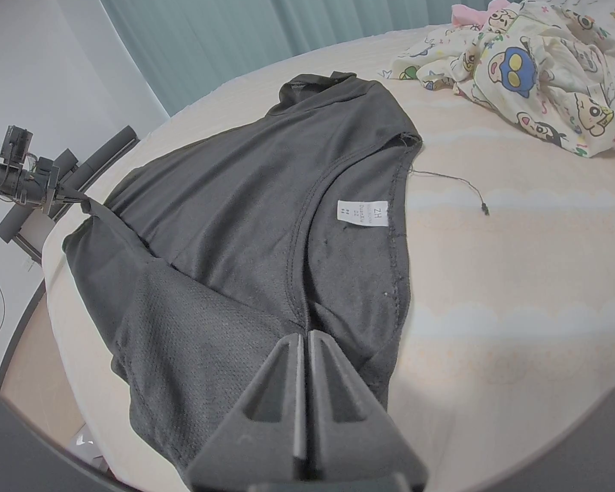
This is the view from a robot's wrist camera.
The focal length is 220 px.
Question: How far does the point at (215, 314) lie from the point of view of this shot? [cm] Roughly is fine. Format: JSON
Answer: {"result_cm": 11}

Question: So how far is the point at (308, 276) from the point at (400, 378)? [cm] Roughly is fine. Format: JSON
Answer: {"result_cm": 7}

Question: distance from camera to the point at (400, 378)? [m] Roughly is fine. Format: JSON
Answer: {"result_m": 0.08}

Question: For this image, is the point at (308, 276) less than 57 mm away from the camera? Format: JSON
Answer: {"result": false}

